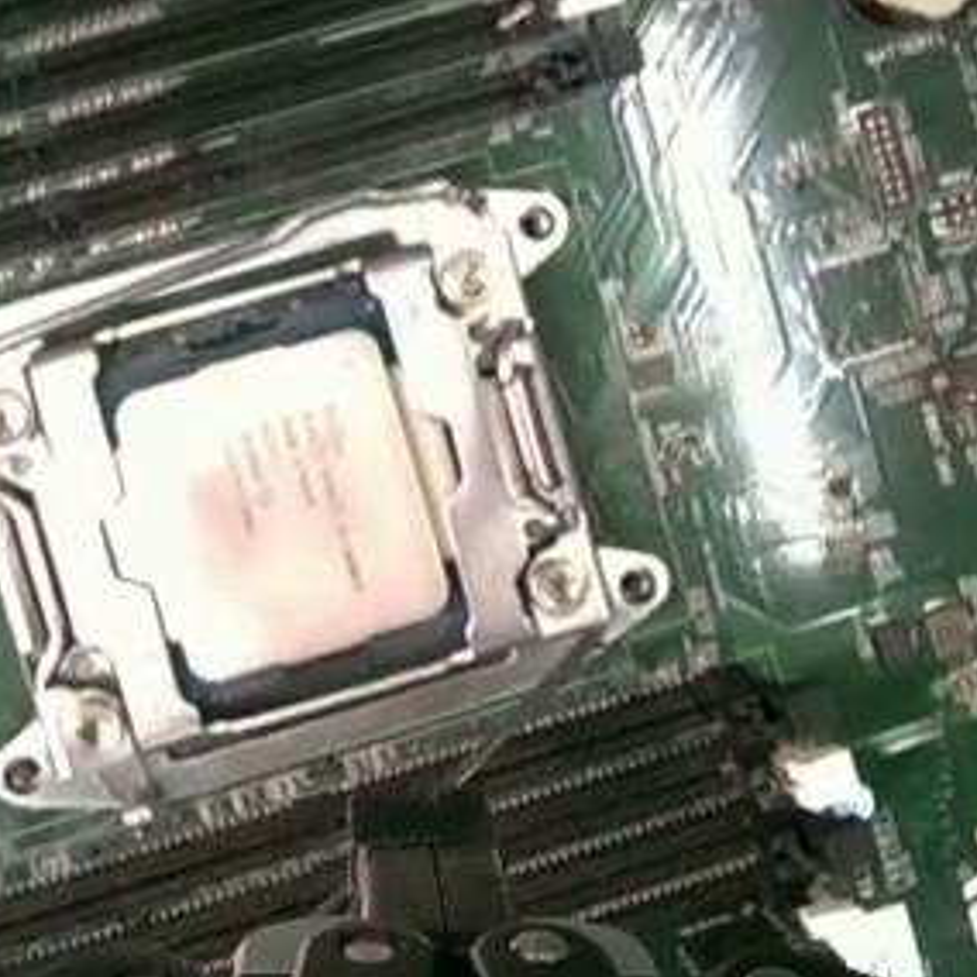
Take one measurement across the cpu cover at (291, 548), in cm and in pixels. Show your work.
True size ≈ 7.5 cm
Opposite edges: (200, 253), (353, 746)
Size in the image = √((353 − 200)² + (746 − 253)²) = 516 px
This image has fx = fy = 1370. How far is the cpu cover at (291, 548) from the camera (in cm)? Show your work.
Depth = focal length × true size / size in the image = 1370 × 7.5 / 516 = 19.9 cm
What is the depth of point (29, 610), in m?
0.195
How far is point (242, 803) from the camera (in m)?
0.198
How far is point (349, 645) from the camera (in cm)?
19.3
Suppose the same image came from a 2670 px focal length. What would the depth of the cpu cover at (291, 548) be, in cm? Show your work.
Depth = focal length × true size / size in the image = 2670 × 7.5 / 516 = 38.8 cm
